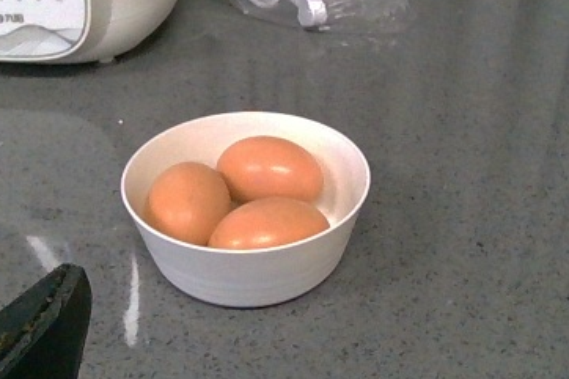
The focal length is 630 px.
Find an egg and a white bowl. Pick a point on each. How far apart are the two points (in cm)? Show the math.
Egg: at (271, 220), depth ≈ 27.7 cm
White bowl: at (219, 275), depth ≈ 26.6 cm
Difference across the image ≈ 3.1 cm
Depth difference = 27.7 - 26.6 = 1.1 cm
Distance = sqrt(difference across the image^2 + depth difference^2) = sqrt(3.1^2 + 1.1^2) = 3.3 cm
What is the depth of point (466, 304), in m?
0.290
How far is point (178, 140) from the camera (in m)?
0.334
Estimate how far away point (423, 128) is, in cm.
43.4
